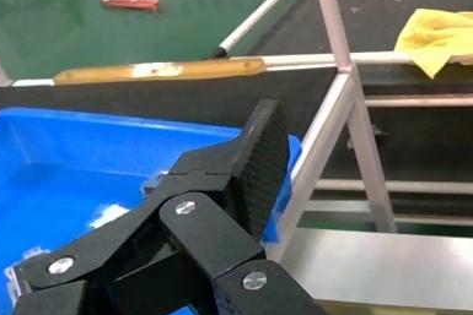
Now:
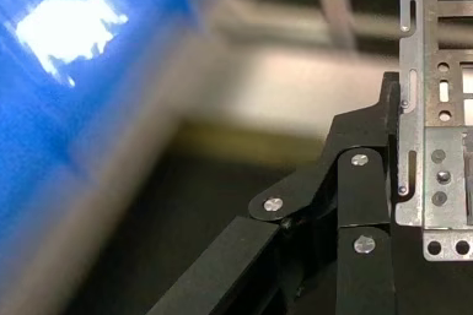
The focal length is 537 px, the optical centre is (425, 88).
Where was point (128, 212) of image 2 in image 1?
out of view
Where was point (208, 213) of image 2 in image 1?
out of view
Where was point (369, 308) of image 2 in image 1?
on the gripper
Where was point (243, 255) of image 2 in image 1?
on the gripper
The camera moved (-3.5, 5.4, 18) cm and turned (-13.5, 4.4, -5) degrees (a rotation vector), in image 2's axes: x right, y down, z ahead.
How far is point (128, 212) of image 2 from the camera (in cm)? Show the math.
Match in image 1: out of view, so can't triangulate
Depth by eye ≈ 45.9 cm
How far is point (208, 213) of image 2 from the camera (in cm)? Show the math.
Match in image 1: out of view, so can't triangulate
Depth by eye ≈ 46.3 cm
